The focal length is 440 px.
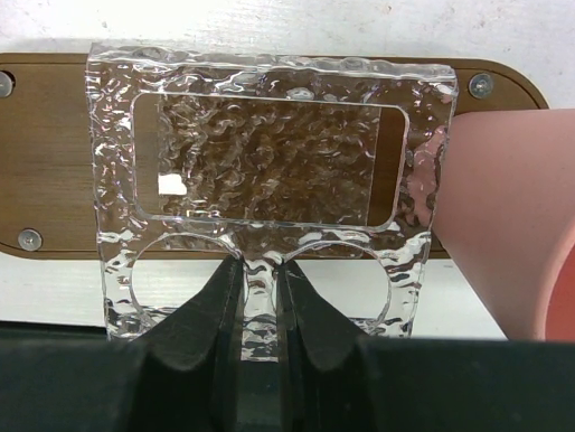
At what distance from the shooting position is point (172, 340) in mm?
77

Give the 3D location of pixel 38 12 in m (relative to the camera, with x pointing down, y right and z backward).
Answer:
(-0.100, -0.122, -0.209)

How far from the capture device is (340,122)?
4.76 inches

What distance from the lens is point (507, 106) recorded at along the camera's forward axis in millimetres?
212

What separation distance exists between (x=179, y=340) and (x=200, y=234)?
0.189 ft

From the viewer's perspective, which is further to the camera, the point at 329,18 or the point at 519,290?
the point at 329,18

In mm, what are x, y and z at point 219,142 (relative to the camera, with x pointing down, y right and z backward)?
(-21, -19, -123)

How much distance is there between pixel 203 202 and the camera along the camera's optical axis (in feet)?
0.424

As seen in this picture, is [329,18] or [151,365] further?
[329,18]

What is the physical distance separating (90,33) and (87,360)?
0.736 feet

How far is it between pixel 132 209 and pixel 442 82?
9.3cm

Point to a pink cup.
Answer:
(539,225)

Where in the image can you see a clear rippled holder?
[271,135]

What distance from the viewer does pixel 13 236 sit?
21.7 cm

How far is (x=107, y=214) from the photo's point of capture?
12.7cm

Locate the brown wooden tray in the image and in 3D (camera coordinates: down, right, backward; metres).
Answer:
(12, 159), at (-0.027, -0.132, -0.205)

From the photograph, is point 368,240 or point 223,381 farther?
point 368,240

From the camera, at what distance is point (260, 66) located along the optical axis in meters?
0.116

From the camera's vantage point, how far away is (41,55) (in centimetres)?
19.2
